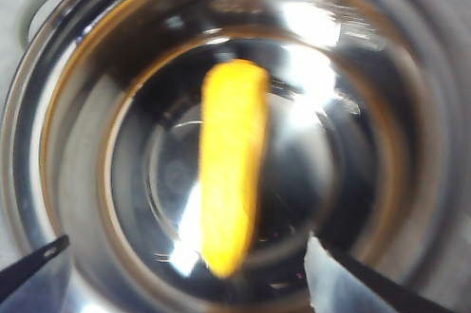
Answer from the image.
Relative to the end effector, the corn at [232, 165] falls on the right.
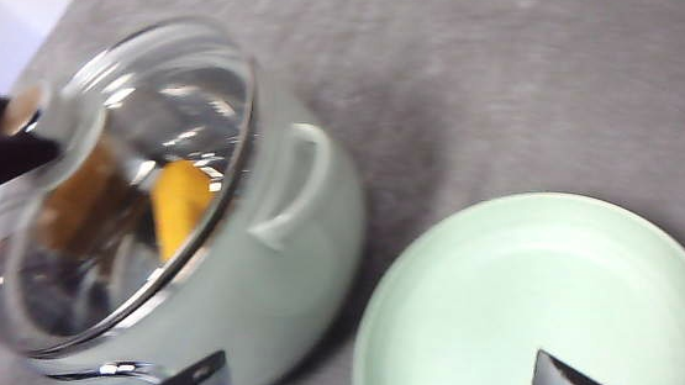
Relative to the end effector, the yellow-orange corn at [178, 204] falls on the left.
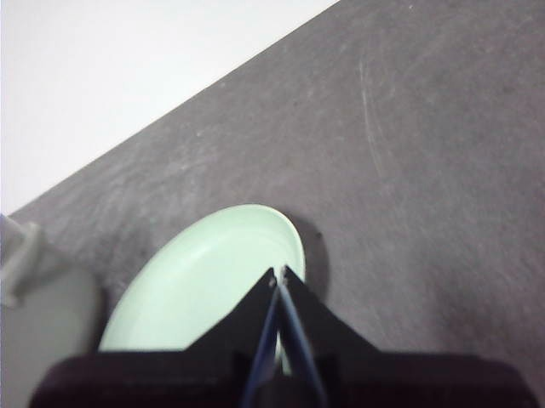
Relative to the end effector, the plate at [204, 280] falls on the left.
